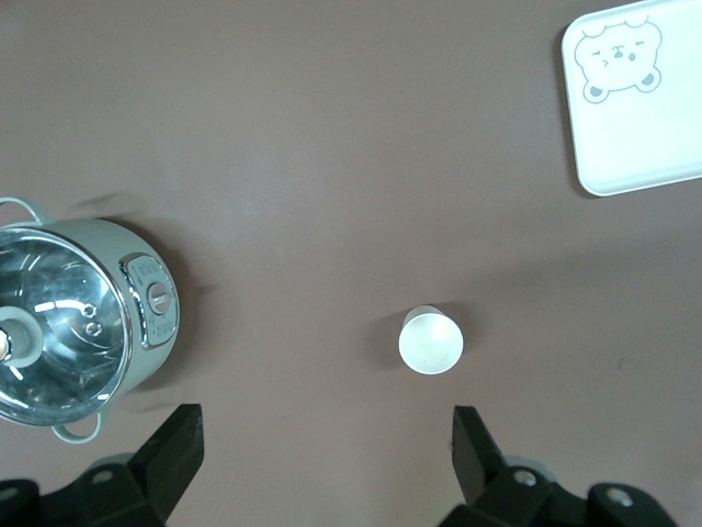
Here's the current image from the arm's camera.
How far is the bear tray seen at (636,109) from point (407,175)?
29.7 cm.
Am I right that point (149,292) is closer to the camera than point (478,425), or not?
No.
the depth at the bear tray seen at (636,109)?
53.1 cm.
